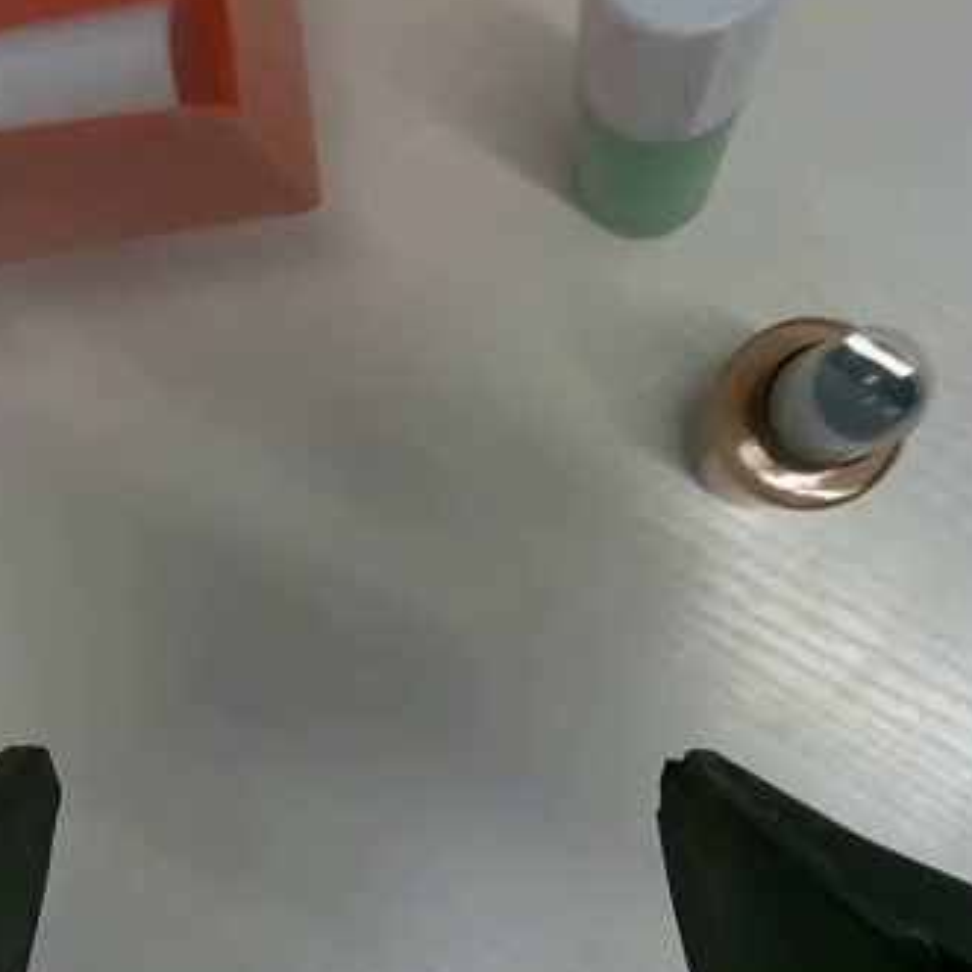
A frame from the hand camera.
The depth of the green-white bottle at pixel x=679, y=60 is 16.4 cm.
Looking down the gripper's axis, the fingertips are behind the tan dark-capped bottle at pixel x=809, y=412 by 5.7 cm.
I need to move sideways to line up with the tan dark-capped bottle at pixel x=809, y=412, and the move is 7.0 cm to the right.
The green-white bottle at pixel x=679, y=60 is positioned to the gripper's right.
